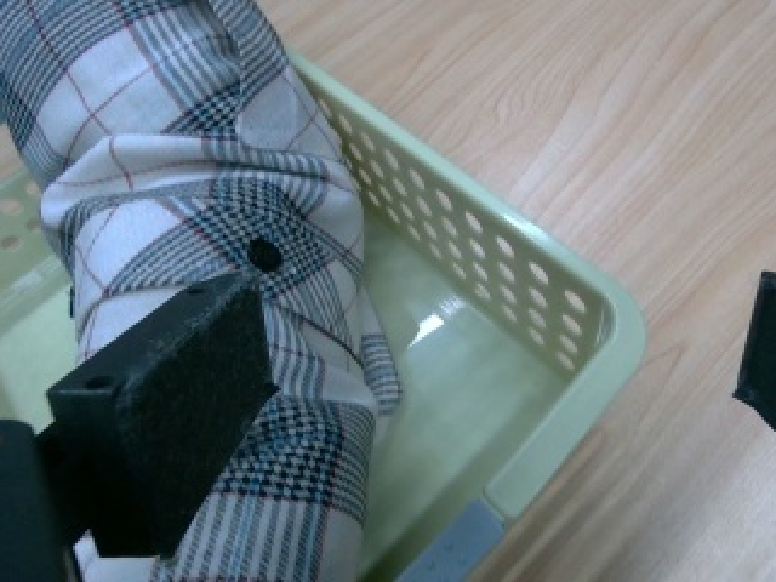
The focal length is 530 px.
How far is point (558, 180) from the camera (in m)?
0.270
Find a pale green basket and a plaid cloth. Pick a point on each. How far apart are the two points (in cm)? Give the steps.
Pale green basket: pixel (575, 301), depth ≈ 16.2 cm
Plaid cloth: pixel (187, 183), depth ≈ 17.0 cm
Offset in the image plane ≈ 12.9 cm
Depth offset = 17.0 − 16.2 = 0.8 cm
Total distance = √(offset in the image plane² + depth offset²) = √(12.9² + 0.8²) = 12.9 cm
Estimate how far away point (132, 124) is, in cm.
18.2
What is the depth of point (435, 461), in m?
0.212
